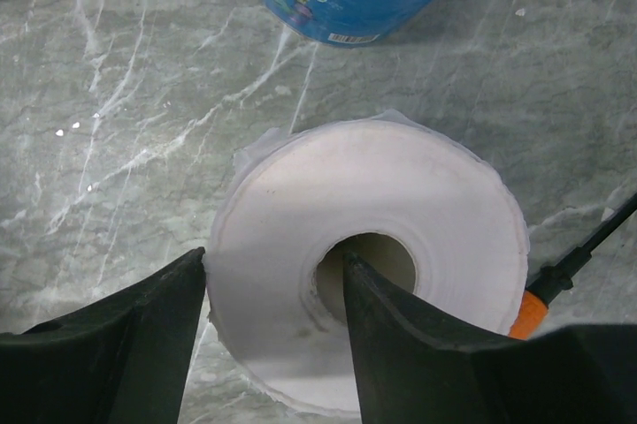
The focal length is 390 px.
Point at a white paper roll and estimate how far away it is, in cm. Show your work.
Pixel: (374, 178)
Endpoints: (215, 326), (495, 173)
Span in the image = sqrt((495 - 215)^2 + (326 - 173)^2) = 319 px
Real span: about 11.0 cm
Distance = focal length * real span / span in the image = 390 * 11.0 / 319 = 13.4 cm
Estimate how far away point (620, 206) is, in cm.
23.5
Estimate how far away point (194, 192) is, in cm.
22.9
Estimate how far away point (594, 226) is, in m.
0.237
